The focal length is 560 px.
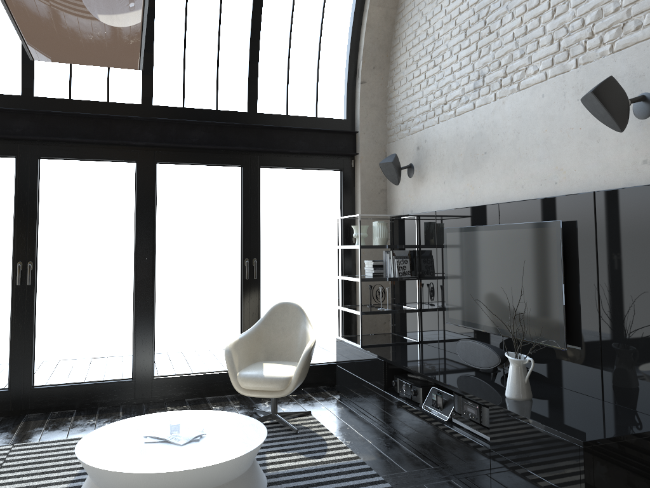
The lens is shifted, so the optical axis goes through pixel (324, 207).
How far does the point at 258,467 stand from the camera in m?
3.36

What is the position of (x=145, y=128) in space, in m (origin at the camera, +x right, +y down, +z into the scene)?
(-1.69, -0.75, 5.29)

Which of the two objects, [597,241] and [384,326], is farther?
[384,326]

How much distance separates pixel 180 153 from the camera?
5421 millimetres

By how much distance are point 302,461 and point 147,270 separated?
2.41 m

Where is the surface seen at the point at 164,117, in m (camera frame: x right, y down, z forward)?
(-1.54, -0.86, 5.38)

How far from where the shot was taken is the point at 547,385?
11.4 feet

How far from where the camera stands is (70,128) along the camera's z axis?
5070 mm

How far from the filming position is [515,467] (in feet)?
9.51

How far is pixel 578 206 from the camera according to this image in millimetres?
3322

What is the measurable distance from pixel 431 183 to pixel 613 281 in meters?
2.22

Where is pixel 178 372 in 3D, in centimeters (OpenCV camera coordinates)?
(-169, 190, 648)

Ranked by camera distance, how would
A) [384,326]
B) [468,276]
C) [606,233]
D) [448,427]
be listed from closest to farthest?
1. [606,233]
2. [448,427]
3. [468,276]
4. [384,326]

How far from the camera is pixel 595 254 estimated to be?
320 cm

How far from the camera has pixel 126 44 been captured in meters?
0.58

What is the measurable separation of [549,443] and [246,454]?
5.11 feet

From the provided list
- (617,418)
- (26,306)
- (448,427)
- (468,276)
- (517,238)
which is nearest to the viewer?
(617,418)

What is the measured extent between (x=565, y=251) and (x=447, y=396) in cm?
123

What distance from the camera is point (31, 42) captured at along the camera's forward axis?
0.57 m

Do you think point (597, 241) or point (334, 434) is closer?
point (597, 241)

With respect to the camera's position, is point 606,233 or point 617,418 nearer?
point 617,418

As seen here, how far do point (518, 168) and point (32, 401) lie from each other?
4.45 metres

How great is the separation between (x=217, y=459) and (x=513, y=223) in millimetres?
2410
